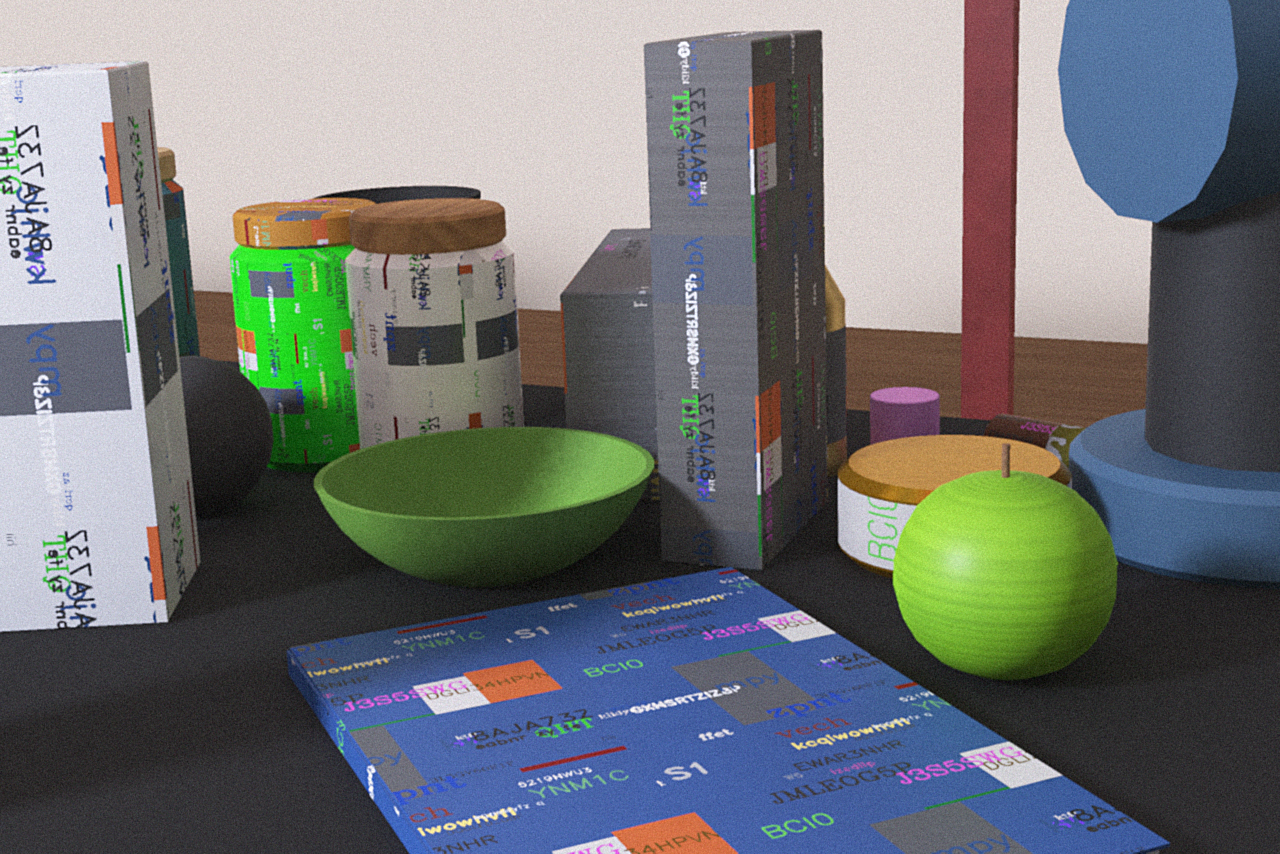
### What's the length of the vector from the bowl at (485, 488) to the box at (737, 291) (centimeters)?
15.0

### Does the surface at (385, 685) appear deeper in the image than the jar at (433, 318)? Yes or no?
No

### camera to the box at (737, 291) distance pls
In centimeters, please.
62.6

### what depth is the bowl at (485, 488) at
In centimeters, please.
71.4

